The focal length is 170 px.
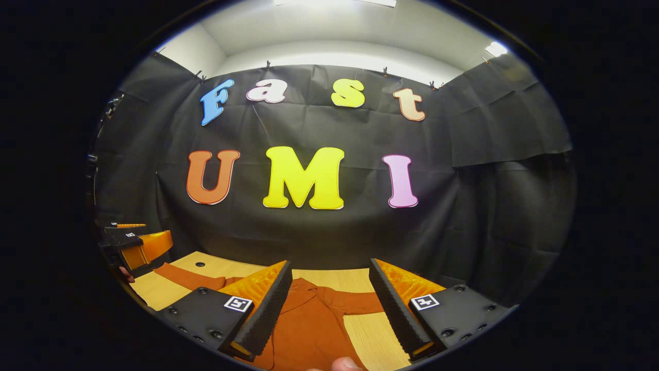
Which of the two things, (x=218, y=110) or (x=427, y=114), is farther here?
(x=427, y=114)

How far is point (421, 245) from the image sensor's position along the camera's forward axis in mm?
775

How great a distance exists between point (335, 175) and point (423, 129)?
68.8 centimetres

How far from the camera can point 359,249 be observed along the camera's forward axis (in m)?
0.750

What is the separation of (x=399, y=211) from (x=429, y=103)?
0.927 metres

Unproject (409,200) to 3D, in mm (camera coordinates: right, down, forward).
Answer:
(405, 65, 786)

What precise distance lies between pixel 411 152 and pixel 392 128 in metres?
0.192

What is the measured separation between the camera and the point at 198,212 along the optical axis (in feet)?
2.021

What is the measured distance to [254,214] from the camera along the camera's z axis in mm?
678

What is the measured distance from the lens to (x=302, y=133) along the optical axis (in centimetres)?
75.9

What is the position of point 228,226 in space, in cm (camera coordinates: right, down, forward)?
(-48.2, 19.7, 65.6)

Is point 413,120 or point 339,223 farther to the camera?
point 413,120

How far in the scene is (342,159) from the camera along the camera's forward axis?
0.775 m

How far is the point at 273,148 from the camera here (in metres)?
0.726

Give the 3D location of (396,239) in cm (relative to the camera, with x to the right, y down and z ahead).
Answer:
(33.8, 29.4, 77.1)

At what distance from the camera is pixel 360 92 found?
0.845 meters

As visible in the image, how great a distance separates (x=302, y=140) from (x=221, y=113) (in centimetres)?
50.3

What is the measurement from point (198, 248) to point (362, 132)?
1170mm

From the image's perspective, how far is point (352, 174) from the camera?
2.528 feet

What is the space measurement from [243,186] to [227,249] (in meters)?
0.378

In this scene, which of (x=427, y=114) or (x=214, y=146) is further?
(x=427, y=114)
